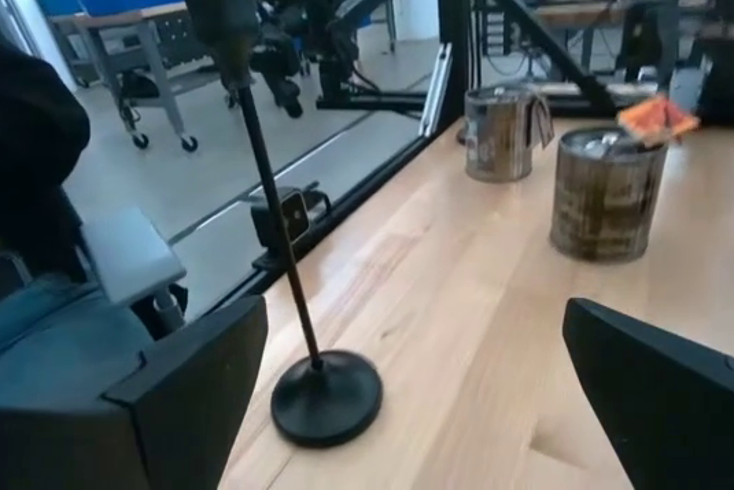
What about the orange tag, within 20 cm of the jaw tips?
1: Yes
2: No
2
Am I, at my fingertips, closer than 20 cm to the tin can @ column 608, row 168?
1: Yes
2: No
2
